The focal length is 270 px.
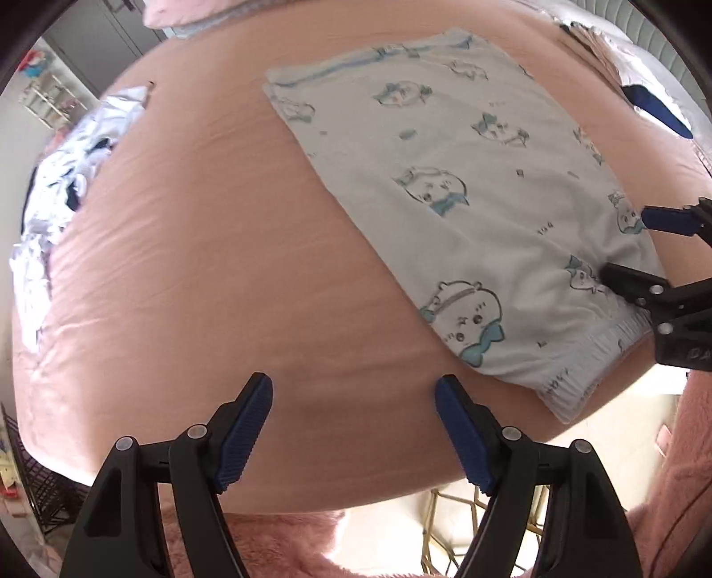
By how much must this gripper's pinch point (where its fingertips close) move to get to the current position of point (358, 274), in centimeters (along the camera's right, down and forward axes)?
(0.4, -5.0, 0.3)

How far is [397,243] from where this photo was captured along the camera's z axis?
13.3cm

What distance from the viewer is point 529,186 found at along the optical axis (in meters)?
0.13

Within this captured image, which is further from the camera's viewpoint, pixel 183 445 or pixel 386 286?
pixel 386 286

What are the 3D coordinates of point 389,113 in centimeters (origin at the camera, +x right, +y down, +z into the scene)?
(2.8, -14.1, 16.6)

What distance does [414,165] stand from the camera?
0.15 m

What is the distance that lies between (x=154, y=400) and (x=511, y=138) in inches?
11.55

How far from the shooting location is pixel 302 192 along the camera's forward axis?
0.15 meters

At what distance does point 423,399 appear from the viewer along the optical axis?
0.371 feet

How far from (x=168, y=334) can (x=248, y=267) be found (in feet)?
0.22

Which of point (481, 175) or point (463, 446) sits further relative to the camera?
point (481, 175)

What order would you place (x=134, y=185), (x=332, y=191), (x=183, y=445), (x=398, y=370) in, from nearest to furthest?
(x=183, y=445), (x=398, y=370), (x=332, y=191), (x=134, y=185)

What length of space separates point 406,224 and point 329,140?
89 millimetres

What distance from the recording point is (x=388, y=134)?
15.9 centimetres

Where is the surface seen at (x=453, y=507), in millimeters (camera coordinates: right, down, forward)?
(236, 466, 474)

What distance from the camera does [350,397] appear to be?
117 mm

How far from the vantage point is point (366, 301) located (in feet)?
0.42

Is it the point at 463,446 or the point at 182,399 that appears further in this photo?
the point at 182,399

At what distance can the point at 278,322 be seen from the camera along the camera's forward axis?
0.433ft

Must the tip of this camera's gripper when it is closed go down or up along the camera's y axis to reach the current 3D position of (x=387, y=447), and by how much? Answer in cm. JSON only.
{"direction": "down", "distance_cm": 2.8}

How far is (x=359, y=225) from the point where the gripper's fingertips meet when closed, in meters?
0.08

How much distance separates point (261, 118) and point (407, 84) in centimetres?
12.8

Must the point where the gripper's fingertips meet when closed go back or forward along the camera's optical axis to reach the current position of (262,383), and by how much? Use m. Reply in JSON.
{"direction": "back", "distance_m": 0.026}

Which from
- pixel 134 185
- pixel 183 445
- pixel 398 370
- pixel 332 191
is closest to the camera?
pixel 183 445

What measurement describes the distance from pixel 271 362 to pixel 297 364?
13 mm

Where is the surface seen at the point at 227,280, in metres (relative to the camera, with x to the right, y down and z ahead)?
(-0.069, -0.014, 0.143)

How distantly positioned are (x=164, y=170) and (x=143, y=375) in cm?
18.5
